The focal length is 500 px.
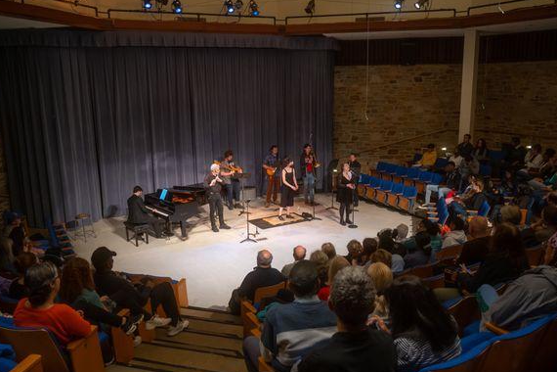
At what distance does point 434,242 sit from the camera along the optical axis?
20.2 feet

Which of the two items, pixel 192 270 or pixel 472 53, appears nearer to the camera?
pixel 192 270

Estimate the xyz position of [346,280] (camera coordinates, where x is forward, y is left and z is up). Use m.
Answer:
(2.20, -0.30, -0.42)

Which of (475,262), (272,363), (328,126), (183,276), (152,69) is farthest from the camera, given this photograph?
(328,126)

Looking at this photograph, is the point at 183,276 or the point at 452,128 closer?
the point at 183,276

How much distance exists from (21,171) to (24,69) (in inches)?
81.4

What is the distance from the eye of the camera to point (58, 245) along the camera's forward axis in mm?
8305

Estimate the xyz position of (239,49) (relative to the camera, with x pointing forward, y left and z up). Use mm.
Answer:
(12544, 973, 3438)

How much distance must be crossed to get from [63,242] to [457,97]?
429 inches

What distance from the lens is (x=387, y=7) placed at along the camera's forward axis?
1277 cm

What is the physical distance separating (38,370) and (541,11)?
10699 millimetres

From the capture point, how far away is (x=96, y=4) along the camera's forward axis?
10.7 m

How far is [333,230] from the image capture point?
10171 millimetres

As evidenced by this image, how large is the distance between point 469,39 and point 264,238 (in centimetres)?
692

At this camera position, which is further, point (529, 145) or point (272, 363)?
point (529, 145)

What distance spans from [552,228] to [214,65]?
29.3 feet

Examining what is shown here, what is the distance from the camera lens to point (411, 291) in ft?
8.72

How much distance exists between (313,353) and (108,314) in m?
2.69

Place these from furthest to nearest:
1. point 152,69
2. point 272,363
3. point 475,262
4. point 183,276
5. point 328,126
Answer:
point 328,126
point 152,69
point 183,276
point 475,262
point 272,363

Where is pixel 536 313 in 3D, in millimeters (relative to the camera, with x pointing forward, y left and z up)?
(3186, -1649, -813)

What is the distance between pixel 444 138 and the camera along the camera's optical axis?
1429cm

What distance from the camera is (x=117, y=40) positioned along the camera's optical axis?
10632 millimetres

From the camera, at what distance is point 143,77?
11.4 m
